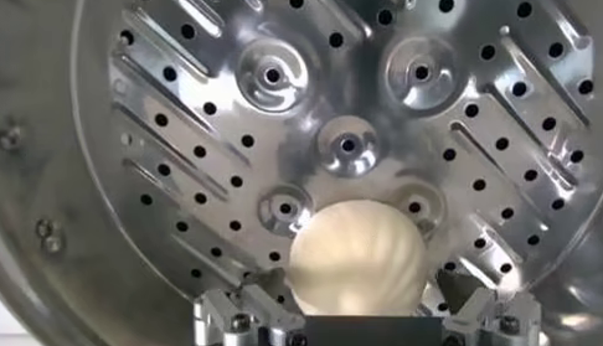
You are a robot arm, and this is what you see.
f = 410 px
Prompt: From where the camera stands, is the spot at (102, 316) or the spot at (530, 6) closer?
(1) the spot at (102, 316) (2) the spot at (530, 6)
Response: 2

Prompt: From where the camera stands, is the spot at (17, 254) or the round cream-white dough bun at (356, 258) closer?
(1) the round cream-white dough bun at (356, 258) (2) the spot at (17, 254)
Response: 2

Prompt: From where the camera stands, is the spot at (281, 175) or the spot at (256, 21) closer?
(1) the spot at (256, 21) (2) the spot at (281, 175)
Response: 1

